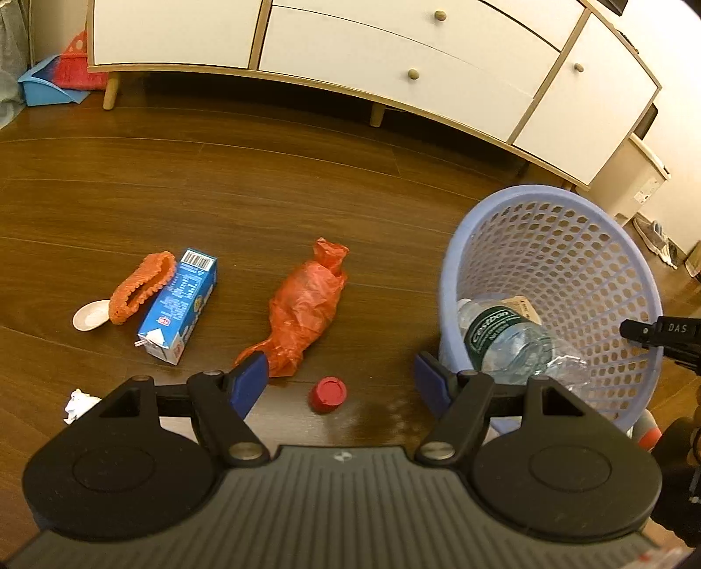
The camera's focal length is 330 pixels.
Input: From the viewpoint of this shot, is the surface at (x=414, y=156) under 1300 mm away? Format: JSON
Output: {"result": true}
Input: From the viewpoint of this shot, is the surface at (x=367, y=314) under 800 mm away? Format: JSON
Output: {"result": true}
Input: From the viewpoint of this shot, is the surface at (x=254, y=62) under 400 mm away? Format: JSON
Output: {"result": false}
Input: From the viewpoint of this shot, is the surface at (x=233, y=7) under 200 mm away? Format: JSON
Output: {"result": false}
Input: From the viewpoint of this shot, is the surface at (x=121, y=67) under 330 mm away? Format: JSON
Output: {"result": false}
